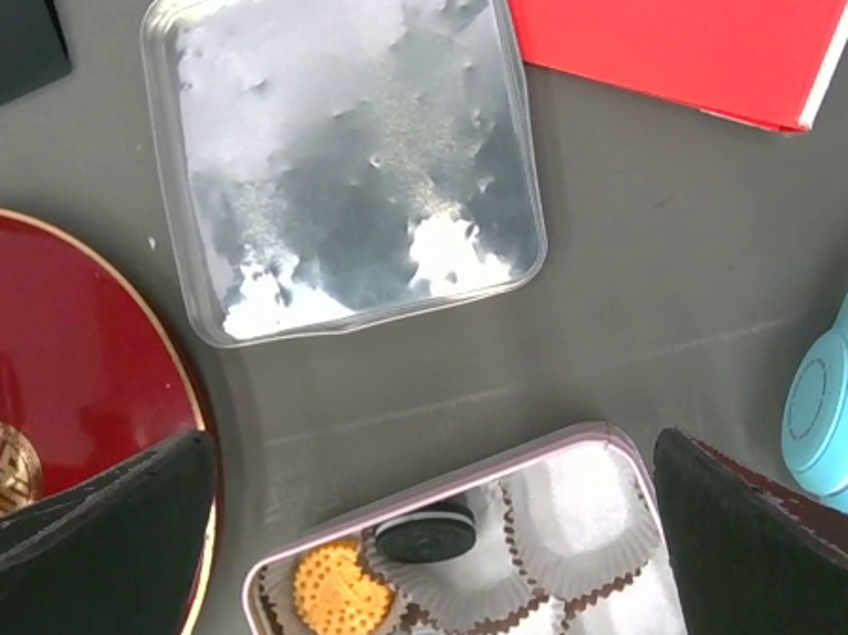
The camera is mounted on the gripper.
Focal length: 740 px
[request] From the camera's view, to sweep the orange cookie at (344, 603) away from the gripper, do you sweep to the right?
[1] no
[2] yes
[reply] 1
[request] Should a hand pushing the orange cookie toward the gripper rest on its left side, camera's view?
[1] yes
[2] no
[reply] 1
